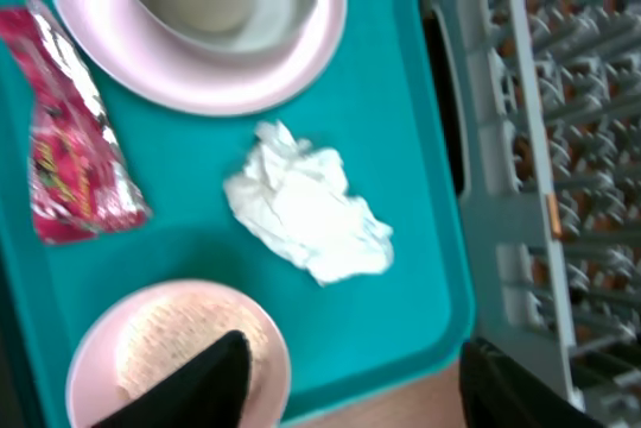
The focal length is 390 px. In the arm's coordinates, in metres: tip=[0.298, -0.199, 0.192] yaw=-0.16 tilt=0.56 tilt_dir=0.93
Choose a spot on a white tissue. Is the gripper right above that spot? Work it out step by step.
White tissue: pixel (317, 226)
Spot straight below the gripper: (278, 269)
Error right in the image ~ 0.021 m
Error up in the image ~ 0.033 m
Image right, in the arm's axes = (cos(yaw), sin(yaw)) = (cos(-0.16), sin(-0.16)) = (0.987, -0.159)
Image up, in the arm's axes = (-sin(yaw), cos(yaw)) = (0.159, 0.987)
Move = error right * image right + error up * image up = 0.021 * (0.987, -0.159) + 0.033 * (0.159, 0.987) = (0.026, 0.029) m
Goal = tip + move = (0.298, -0.199) + (0.026, 0.029) = (0.324, -0.170) m
Distance to move = sqrt(0.026**2 + 0.029**2) = 0.039 m
Lined up (within 0.02 m)? 0.039 >= 0.02, so no
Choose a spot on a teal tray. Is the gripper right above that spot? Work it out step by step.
Teal tray: pixel (375, 331)
Spot straight below the gripper: (278, 269)
Error right in the image ~ 0.077 m
Error up in the image ~ -0.050 m
Image right, in the arm's axes = (cos(yaw), sin(yaw)) = (cos(-0.16), sin(-0.16)) = (0.987, -0.159)
Image up, in the arm's axes = (-sin(yaw), cos(yaw)) = (0.159, 0.987)
Move = error right * image right + error up * image up = 0.077 * (0.987, -0.159) + (-0.050) * (0.159, 0.987) = (0.068, -0.062) m
Goal = tip + move = (0.298, -0.199) + (0.068, -0.062) = (0.366, -0.261) m
Distance to move = sqrt(0.068**2 + (-0.062)**2) = 0.092 m
Lined up (within 0.02 m)? 0.092 >= 0.02, so no
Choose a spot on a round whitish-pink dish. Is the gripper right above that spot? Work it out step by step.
Round whitish-pink dish: pixel (194, 83)
Spot straight below the gripper: (278, 269)
Error right in the image ~ -0.061 m
Error up in the image ~ 0.129 m
Image right, in the arm's axes = (cos(yaw), sin(yaw)) = (cos(-0.16), sin(-0.16)) = (0.987, -0.159)
Image up, in the arm's axes = (-sin(yaw), cos(yaw)) = (0.159, 0.987)
Move = error right * image right + error up * image up = -0.061 * (0.987, -0.159) + 0.129 * (0.159, 0.987) = (-0.040, 0.137) m
Goal = tip + move = (0.298, -0.199) + (-0.040, 0.137) = (0.258, -0.062) m
Distance to move = sqrt((-0.040)**2 + 0.137**2) = 0.143 m
Lined up (within 0.02 m)? 0.143 >= 0.02, so no
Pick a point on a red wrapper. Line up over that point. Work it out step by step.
Red wrapper: pixel (88, 202)
Spot straight below the gripper: (278, 269)
Error right in the image ~ -0.121 m
Error up in the image ~ 0.045 m
Image right, in the arm's axes = (cos(yaw), sin(yaw)) = (cos(-0.16), sin(-0.16)) = (0.987, -0.159)
Image up, in the arm's axes = (-sin(yaw), cos(yaw)) = (0.159, 0.987)
Move = error right * image right + error up * image up = -0.121 * (0.987, -0.159) + 0.045 * (0.159, 0.987) = (-0.112, 0.064) m
Goal = tip + move = (0.298, -0.199) + (-0.112, 0.064) = (0.186, -0.135) m
Distance to move = sqrt((-0.112)**2 + 0.064**2) = 0.129 m
Lined up already (within 0.02 m)? 0.129 >= 0.02, so no
